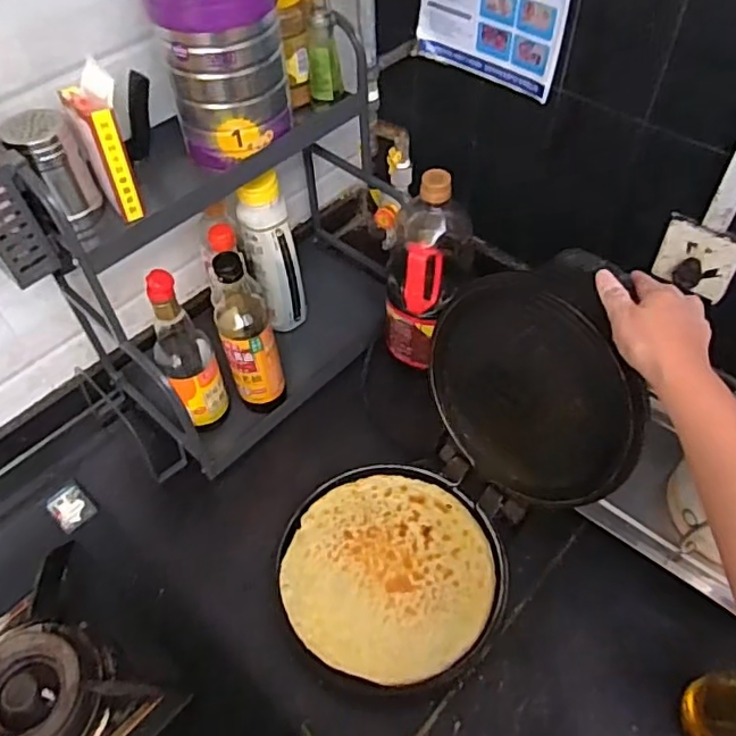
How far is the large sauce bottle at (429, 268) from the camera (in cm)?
82.1
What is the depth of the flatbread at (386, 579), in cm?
69.1
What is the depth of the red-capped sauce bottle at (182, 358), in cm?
77.6
